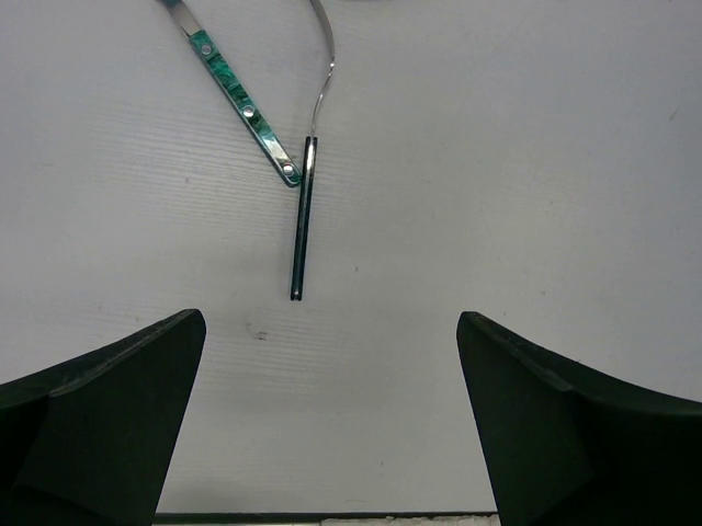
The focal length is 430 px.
From the viewpoint of this photo, the dark-handled fork at pixel (302, 235) is 30.1cm away.
The green-handled knife at pixel (242, 104) lies at a distance from the dark-handled fork at pixel (302, 235) of about 9.5cm.
Relative to the camera, the green-handled knife at pixel (242, 104) sits at a depth of 28.4cm.
Seen from the camera, the surface at (443, 69) lies at a depth of 31.9cm.
The distance from the camera to the surface at (262, 30) is 29.1cm.
The surface at (457, 316) has a depth from the camera of 34.0cm.
Depth-wise, of the surface at (670, 110) and the surface at (625, 389), the nearer is the surface at (625, 389).
In the depth comparison of the surface at (572, 241) and the surface at (30, 352), the closer one is the surface at (30, 352).
